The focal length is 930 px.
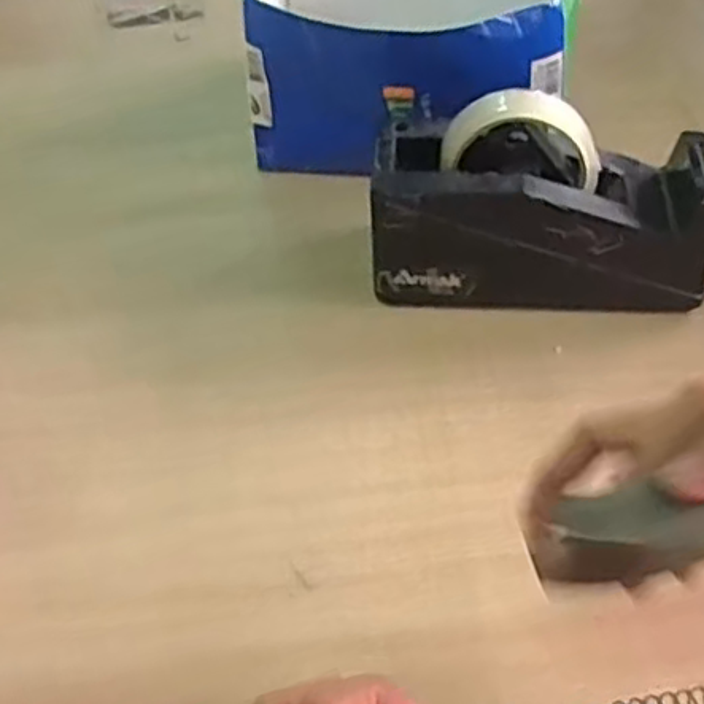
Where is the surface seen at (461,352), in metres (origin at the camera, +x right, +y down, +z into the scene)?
(0.069, 0.000, 0.578)

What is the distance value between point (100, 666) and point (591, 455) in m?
0.25

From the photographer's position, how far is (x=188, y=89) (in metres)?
0.78

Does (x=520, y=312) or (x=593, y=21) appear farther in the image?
(x=593, y=21)

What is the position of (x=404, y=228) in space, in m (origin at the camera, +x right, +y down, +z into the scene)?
(0.031, -0.074, 0.546)

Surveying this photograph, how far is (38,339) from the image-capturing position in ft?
2.02

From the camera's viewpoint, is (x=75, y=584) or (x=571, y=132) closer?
(x=75, y=584)

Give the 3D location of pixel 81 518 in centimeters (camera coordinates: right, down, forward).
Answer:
(-14.5, 9.0, 51.1)

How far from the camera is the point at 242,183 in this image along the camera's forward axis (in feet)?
2.36

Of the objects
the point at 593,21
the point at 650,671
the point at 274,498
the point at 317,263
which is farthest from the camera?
the point at 593,21

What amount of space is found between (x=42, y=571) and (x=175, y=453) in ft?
0.32

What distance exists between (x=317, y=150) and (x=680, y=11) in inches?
17.74

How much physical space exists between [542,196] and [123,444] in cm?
28.6

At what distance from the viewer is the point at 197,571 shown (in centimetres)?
48.2

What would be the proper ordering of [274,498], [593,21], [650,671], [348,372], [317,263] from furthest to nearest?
[593,21], [317,263], [348,372], [274,498], [650,671]

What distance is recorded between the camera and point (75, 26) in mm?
859

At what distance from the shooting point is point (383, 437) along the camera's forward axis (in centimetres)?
53.3

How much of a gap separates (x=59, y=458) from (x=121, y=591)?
110mm

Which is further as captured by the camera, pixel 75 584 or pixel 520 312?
pixel 520 312

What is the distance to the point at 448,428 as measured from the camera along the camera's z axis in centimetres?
53.6

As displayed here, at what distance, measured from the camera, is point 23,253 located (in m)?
0.67

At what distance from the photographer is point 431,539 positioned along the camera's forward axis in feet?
1.61

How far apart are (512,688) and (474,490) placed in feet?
0.35
